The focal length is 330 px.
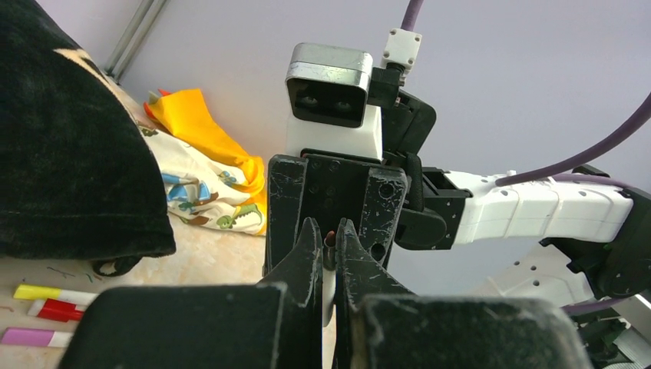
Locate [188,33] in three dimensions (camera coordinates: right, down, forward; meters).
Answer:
(-0.308, -0.326, 0.712)

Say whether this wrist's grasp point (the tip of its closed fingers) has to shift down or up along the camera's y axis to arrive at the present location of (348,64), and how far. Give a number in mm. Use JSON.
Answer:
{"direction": "up", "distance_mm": 78}

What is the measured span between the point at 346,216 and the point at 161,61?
72.8 cm

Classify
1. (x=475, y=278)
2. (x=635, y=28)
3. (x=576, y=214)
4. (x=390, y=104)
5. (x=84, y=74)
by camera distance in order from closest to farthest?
1. (x=390, y=104)
2. (x=84, y=74)
3. (x=576, y=214)
4. (x=635, y=28)
5. (x=475, y=278)

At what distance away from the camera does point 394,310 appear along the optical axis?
0.106 ft

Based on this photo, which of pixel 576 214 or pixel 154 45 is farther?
pixel 154 45

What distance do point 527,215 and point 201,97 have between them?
658 millimetres

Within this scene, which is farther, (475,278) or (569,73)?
(475,278)

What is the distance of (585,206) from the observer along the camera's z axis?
1.039 feet

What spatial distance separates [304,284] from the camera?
0.08 meters

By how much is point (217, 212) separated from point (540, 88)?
0.61 meters

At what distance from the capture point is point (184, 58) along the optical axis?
72.6 centimetres

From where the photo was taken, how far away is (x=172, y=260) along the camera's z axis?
43.6cm

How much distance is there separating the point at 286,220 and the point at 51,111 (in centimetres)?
20.9

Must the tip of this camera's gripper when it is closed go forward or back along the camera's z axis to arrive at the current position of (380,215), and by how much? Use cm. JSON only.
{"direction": "forward", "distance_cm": 3.0}

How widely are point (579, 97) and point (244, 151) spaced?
2.109ft

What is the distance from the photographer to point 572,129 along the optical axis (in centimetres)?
60.6

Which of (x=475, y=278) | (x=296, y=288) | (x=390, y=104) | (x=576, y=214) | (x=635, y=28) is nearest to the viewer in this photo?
(x=296, y=288)

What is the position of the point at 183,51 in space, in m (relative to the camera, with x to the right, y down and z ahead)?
(-0.325, -0.292, 0.723)

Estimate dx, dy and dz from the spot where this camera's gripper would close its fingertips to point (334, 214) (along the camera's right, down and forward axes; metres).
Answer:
(0.002, -0.001, 0.047)

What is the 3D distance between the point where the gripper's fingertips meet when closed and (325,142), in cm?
6.4

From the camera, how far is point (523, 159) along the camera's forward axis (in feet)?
2.08

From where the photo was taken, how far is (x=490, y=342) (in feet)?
0.10

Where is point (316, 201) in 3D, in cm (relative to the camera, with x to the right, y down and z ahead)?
(-0.8, 1.0, 19.5)

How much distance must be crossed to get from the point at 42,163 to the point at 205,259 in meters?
0.28

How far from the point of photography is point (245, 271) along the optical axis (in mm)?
519

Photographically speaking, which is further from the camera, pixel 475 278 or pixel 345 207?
pixel 475 278
